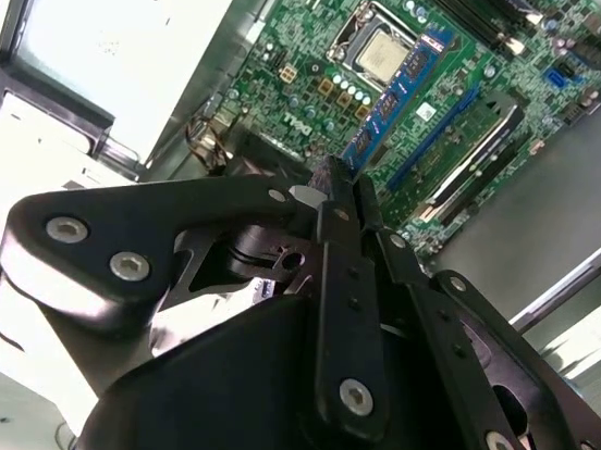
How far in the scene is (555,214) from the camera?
30.0 cm

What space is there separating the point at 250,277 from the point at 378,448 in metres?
0.057

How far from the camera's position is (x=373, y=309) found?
0.290 ft

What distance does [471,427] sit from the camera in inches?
2.72

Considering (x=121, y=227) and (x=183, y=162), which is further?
(x=183, y=162)

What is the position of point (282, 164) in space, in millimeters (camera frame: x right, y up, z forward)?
(-13, 44, 313)

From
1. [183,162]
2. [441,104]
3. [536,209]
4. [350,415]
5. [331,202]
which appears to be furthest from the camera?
[441,104]

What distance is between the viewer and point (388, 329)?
9.9cm

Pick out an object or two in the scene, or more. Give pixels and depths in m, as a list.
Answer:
- silvery processor socket [383, 58]: 0.328 m
- ram [402, 96]: 0.150 m

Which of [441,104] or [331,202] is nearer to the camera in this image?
[331,202]

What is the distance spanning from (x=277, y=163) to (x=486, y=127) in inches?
5.77

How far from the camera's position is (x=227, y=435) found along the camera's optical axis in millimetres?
60

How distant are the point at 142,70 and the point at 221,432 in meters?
0.195

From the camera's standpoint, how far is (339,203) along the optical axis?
5.28 inches

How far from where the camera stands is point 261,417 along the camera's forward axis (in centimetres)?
6.5

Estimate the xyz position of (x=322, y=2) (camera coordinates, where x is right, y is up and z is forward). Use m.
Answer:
(0.017, 0.166, 0.316)

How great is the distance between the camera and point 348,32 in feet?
1.055

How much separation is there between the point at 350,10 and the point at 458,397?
309mm
